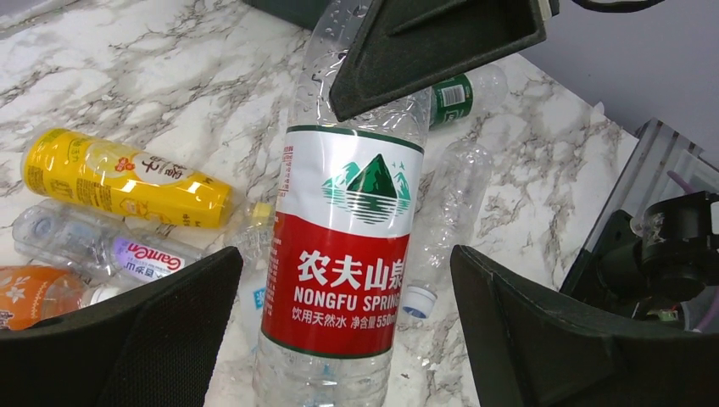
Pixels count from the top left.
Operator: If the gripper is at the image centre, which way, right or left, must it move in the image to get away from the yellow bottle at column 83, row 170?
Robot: right
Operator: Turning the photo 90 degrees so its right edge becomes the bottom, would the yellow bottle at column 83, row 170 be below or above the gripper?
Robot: above
